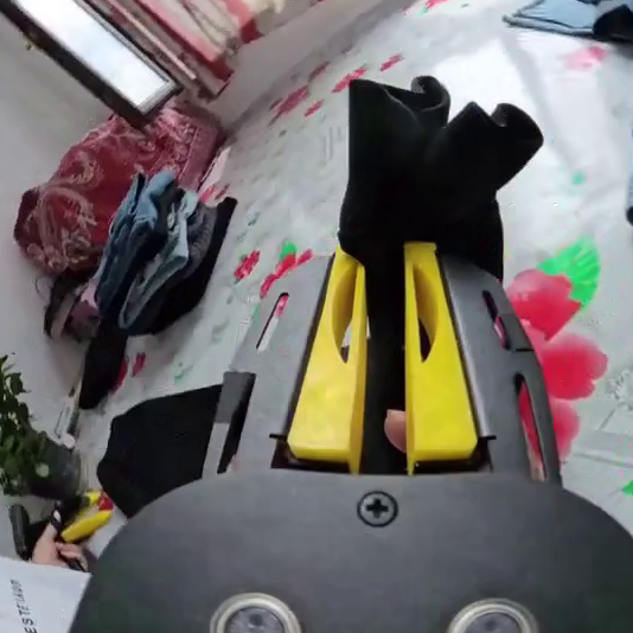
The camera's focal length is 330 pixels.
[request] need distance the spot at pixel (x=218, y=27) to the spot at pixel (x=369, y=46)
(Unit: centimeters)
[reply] 84.3 cm.
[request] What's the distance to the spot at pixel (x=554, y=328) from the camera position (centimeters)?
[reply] 24.7 cm.
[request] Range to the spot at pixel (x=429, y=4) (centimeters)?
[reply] 82.5 cm.
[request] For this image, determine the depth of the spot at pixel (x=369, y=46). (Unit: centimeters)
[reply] 94.9 cm.
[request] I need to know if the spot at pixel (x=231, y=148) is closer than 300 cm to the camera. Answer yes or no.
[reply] Yes.
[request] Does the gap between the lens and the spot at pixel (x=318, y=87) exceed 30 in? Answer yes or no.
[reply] Yes.
